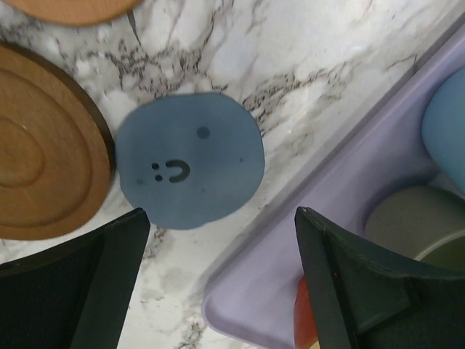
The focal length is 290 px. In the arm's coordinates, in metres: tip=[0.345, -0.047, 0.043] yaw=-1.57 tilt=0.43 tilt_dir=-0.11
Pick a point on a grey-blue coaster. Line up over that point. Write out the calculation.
Grey-blue coaster: pixel (189, 160)
Going straight down, the gripper lands at: (220, 190)
Error right in the picture ≈ -0.017 m
Error up in the picture ≈ 0.020 m
Picture right, in the arm's axes = (cos(yaw), sin(yaw)) = (cos(-1.57), sin(-1.57)) = (0.001, -1.000)
Picture up, in the arm's axes = (-sin(yaw), cos(yaw)) = (1.000, 0.001)
Move = error right × picture right + error up × picture up = -0.017 × (0.001, -1.000) + 0.020 × (1.000, 0.001) = (0.020, 0.017) m
New position = tip + move = (0.345, -0.047) + (0.020, 0.017) = (0.365, -0.030) m
Length of the move = √(0.020² + 0.017²) = 0.026 m
Lined up before moving (within 0.02 m)? 0.026 ≥ 0.02, so no
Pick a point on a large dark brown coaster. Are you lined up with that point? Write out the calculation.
Large dark brown coaster: pixel (43, 174)
Going straight down, the gripper lands at: (220, 190)
Error right in the picture ≈ -0.095 m
Error up in the picture ≈ 0.017 m
Picture right, in the arm's axes = (cos(yaw), sin(yaw)) = (cos(-1.57), sin(-1.57)) = (0.001, -1.000)
Picture up, in the arm's axes = (-sin(yaw), cos(yaw)) = (1.000, 0.001)
Move = error right × picture right + error up × picture up = -0.095 × (0.001, -1.000) + 0.017 × (1.000, 0.001) = (0.017, 0.095) m
New position = tip + move = (0.345, -0.047) + (0.017, 0.095) = (0.362, 0.048) m
Length of the move = √(0.017² + 0.095²) = 0.097 m
Lined up (within 0.02 m)? 0.097 ≥ 0.02, so no
